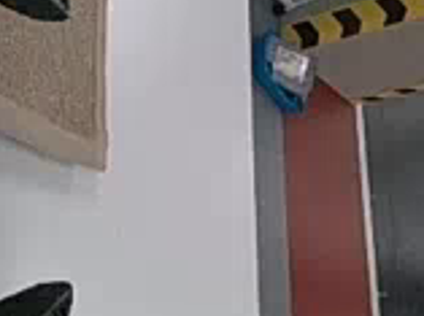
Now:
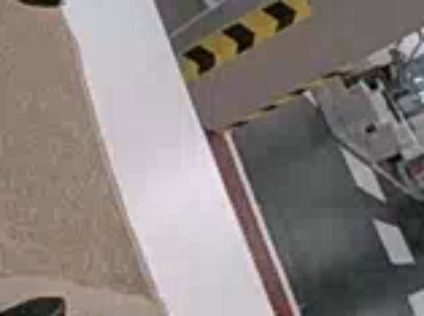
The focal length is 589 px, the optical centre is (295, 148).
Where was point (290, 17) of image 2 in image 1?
out of view
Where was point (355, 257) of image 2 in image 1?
out of view
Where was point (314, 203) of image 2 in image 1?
out of view
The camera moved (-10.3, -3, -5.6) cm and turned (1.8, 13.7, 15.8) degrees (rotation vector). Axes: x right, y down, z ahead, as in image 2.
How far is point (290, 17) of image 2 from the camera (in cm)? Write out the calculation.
Match in image 1: out of view, so can't triangulate
Depth ≈ 234.5 cm
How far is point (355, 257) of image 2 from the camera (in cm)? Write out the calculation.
Match in image 1: out of view, so can't triangulate
Depth ≈ 504.7 cm
